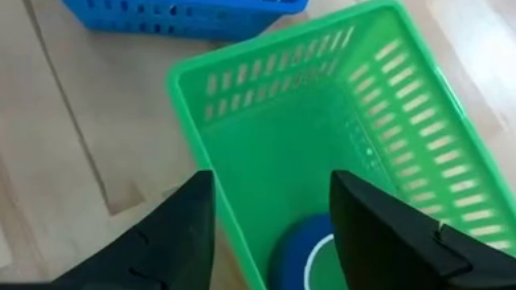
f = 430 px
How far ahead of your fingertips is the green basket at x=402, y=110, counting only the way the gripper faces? ~102mm
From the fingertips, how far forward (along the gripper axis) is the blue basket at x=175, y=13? ~106mm
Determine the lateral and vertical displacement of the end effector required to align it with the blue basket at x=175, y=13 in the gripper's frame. left by 41mm, then up by 32mm
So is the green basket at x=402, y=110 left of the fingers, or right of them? right
